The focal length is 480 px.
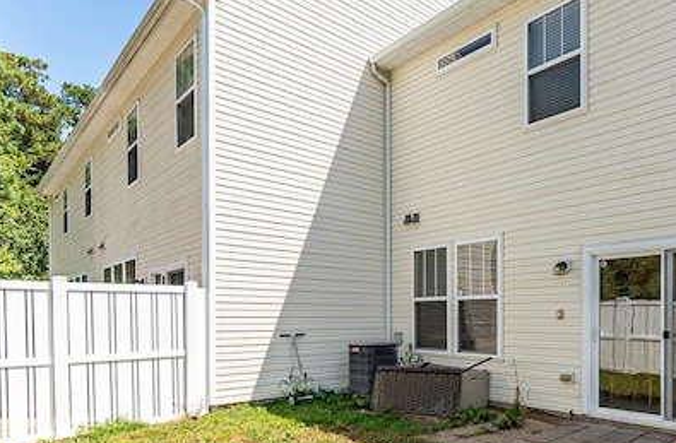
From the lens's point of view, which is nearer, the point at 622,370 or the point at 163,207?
the point at 622,370

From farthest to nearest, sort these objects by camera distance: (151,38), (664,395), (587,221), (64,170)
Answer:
(64,170) → (151,38) → (587,221) → (664,395)

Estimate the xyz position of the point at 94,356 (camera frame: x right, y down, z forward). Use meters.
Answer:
(-2.71, 1.55, 5.59)

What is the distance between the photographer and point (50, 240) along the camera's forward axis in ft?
62.2

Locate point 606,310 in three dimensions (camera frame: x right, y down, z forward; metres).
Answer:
(3.18, 1.05, 5.22)

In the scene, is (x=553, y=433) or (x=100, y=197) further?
(x=100, y=197)

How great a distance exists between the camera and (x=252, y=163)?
727 cm

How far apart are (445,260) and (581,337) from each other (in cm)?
249

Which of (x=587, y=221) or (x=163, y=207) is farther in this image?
(x=163, y=207)

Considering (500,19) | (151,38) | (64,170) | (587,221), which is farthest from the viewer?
(64,170)

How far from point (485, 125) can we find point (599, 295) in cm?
297

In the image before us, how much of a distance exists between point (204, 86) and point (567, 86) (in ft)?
15.9

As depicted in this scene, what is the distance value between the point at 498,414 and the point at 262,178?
4.69 meters

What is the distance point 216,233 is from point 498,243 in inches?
154

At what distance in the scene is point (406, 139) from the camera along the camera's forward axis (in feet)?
27.6

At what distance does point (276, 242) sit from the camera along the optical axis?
7297mm

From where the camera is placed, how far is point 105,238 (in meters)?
12.3

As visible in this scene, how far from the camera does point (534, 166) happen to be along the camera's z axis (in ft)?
20.3

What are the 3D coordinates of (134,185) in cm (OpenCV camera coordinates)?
(-396, -64, 1010)

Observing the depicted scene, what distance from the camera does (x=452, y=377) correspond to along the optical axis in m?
5.89

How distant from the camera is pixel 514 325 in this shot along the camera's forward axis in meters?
6.12

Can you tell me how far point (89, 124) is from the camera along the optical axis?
12.3m

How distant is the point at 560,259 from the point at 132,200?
8.27 meters
